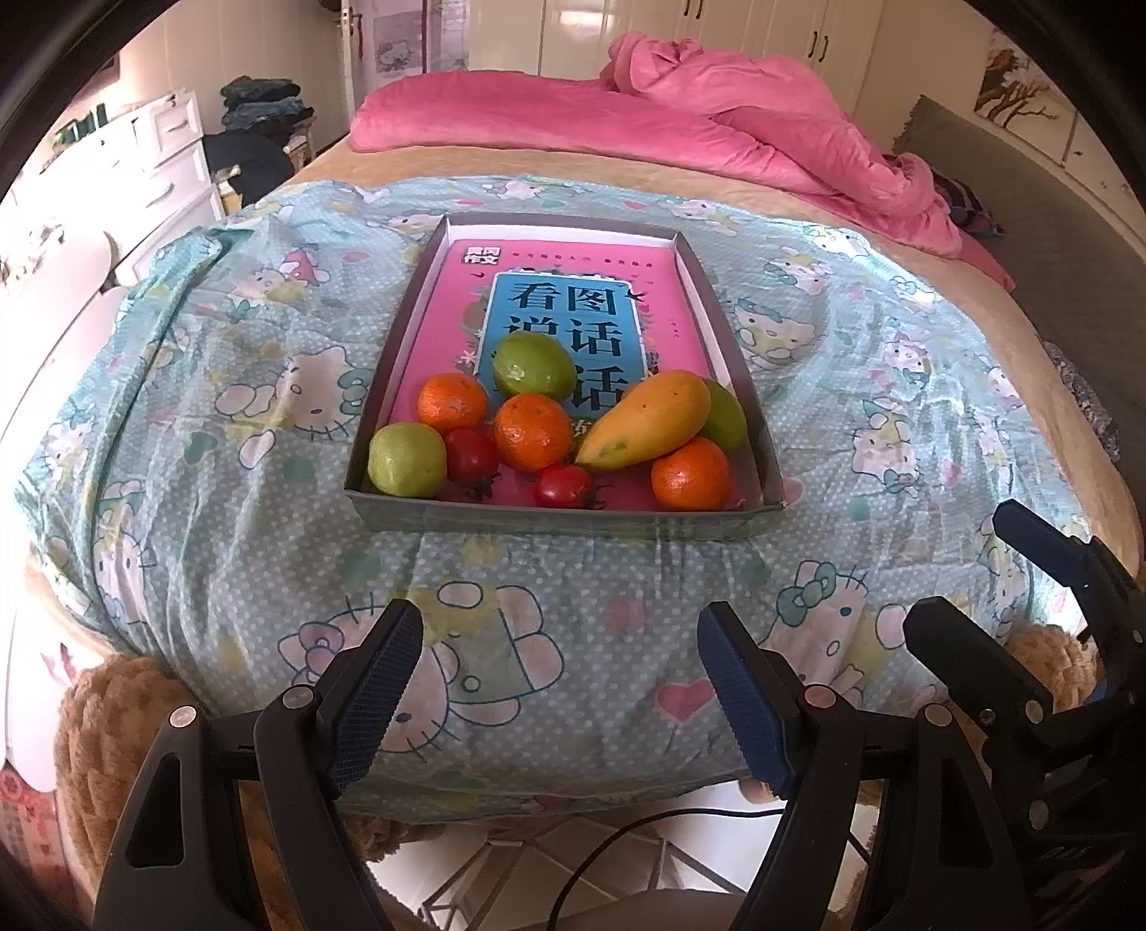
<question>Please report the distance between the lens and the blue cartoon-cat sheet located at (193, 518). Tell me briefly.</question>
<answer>Estimated at 19.4 centimetres.</answer>
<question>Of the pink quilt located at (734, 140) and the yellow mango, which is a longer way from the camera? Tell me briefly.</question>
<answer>Farther: the pink quilt</answer>
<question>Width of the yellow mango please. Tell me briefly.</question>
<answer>roughly 3.6 centimetres</answer>
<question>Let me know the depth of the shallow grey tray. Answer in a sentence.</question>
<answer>The camera is 20.6 centimetres from the shallow grey tray.</answer>
